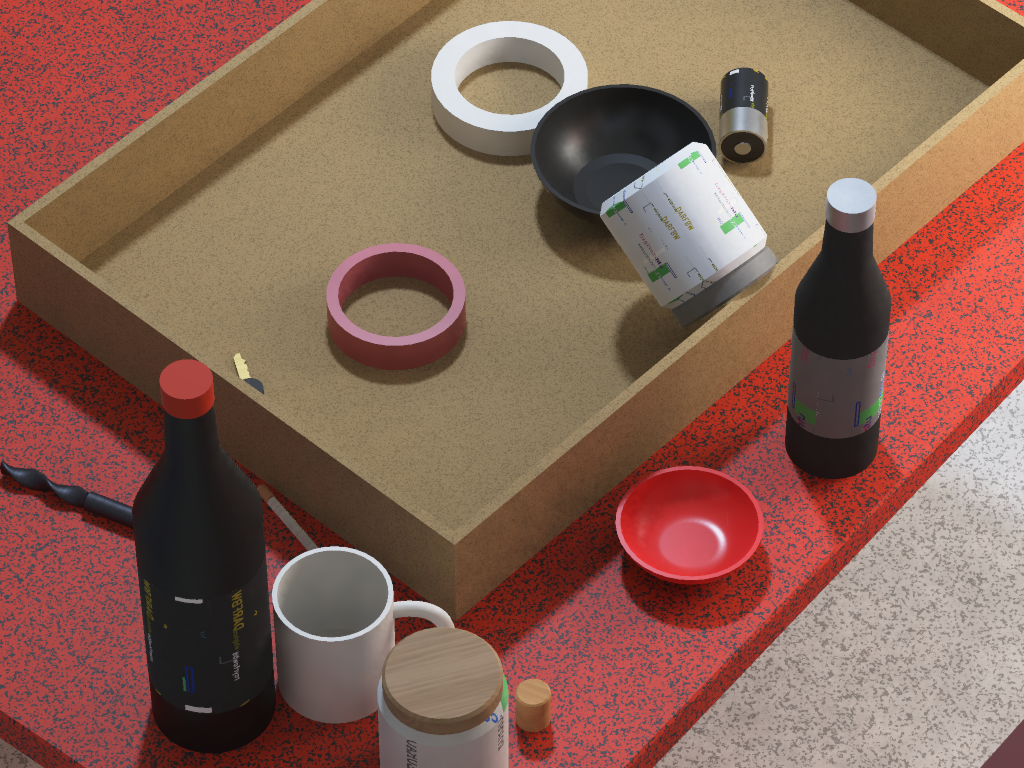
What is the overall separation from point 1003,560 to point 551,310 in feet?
2.620

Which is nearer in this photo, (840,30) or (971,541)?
(840,30)

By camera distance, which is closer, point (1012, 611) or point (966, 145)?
point (966, 145)

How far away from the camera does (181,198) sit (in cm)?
297.3

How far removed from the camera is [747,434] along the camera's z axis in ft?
9.307

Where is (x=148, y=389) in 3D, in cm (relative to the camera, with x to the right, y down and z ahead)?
(-23.6, 0.4, 285.3)

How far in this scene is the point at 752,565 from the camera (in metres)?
2.765

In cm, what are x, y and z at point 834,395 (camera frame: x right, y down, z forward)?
(20.2, 0.7, 275.1)

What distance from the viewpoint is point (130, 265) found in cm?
293.2

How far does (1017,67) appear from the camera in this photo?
295.3 cm

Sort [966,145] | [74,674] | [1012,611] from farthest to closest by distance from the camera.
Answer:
[1012,611]
[966,145]
[74,674]

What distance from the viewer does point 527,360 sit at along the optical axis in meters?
2.875

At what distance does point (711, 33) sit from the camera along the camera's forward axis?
3.078 m

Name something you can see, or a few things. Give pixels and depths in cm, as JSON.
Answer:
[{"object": "cylinder", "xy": [533, 705], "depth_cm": 265.8}, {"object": "bowl", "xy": [610, 143], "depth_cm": 299.4}]

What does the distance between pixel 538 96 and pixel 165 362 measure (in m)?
0.377

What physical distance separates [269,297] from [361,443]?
143mm

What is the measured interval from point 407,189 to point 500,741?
20.27 inches

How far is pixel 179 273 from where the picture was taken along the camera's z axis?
9.603 feet
